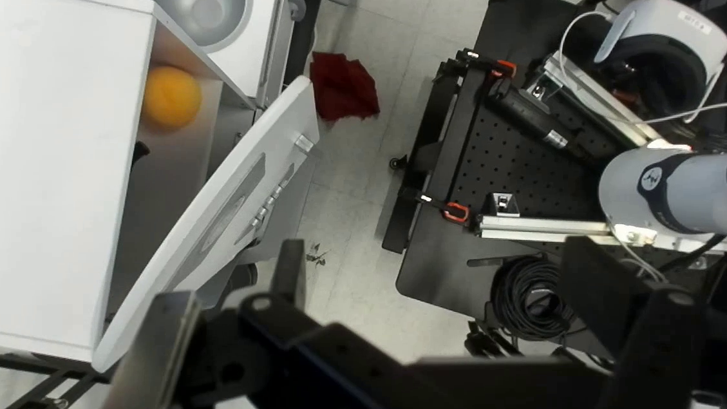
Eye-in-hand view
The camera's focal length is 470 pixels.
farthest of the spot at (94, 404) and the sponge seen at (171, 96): the spot at (94, 404)
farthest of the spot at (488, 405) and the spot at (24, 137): the spot at (24, 137)
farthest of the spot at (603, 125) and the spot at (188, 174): the spot at (603, 125)
